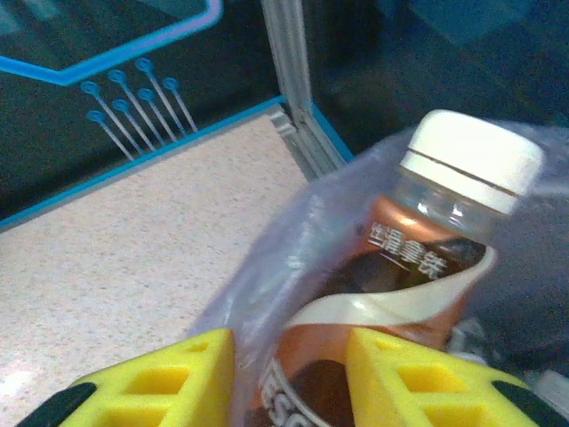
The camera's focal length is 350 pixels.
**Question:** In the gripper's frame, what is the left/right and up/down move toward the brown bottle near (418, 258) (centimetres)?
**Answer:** right: 3.5 centimetres, up: 2.0 centimetres

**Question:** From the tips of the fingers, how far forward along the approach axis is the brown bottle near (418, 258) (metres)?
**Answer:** 0.012 metres

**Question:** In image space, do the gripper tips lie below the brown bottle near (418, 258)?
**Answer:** yes

